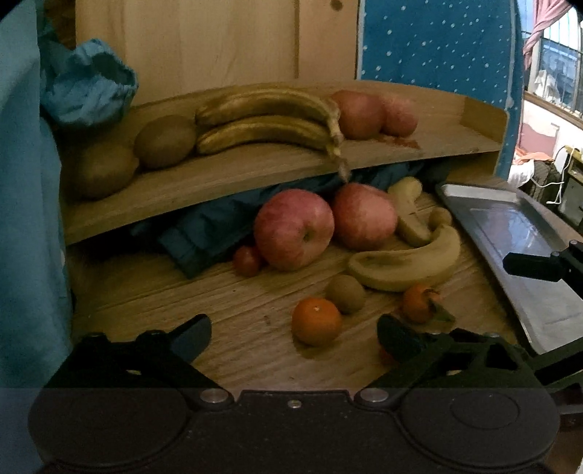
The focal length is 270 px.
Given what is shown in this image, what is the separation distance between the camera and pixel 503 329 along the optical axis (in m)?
0.176

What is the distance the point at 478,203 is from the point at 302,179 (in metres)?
0.280

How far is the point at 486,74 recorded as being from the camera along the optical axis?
1.240ft

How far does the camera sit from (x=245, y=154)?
26.2 cm

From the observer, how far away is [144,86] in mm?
229

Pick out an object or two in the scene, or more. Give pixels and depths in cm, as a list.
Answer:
- tangerine (316, 321): 16.8 cm
- wooden table (152, 292): 21.0 cm

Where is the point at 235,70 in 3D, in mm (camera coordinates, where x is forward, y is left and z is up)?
(267, 68, 214)

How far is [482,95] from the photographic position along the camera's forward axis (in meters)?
0.414

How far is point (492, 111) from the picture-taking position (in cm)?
37.4

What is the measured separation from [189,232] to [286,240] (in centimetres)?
8.1

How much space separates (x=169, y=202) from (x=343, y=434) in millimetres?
207

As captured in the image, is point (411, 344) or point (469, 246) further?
point (469, 246)

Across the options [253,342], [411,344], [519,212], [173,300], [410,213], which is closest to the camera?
[411,344]

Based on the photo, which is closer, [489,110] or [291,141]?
[291,141]

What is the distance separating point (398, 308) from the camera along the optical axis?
0.202m

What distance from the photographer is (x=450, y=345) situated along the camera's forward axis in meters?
0.082

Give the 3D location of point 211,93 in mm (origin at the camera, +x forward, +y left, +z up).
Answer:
(246, 87, 167)

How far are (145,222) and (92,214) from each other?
53 millimetres
